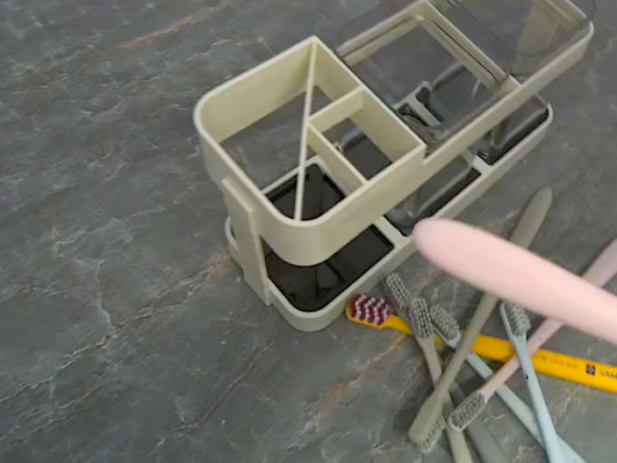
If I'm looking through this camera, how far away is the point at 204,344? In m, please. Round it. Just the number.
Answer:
0.35
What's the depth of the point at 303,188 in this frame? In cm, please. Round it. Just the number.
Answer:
26
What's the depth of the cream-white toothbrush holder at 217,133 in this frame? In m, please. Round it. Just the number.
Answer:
0.29
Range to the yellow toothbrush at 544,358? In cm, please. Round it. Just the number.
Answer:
33
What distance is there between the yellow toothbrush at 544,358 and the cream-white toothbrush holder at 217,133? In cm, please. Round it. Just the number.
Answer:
21
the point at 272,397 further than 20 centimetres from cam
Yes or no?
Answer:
Yes.
